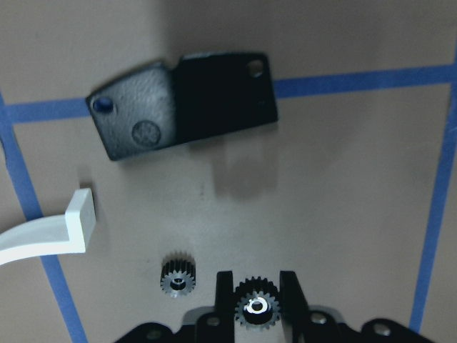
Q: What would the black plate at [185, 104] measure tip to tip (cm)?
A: roughly 8.7 centimetres
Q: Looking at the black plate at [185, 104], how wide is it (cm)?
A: roughly 3.7 centimetres
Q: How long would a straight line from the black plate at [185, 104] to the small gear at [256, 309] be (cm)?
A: roughly 10.3 centimetres
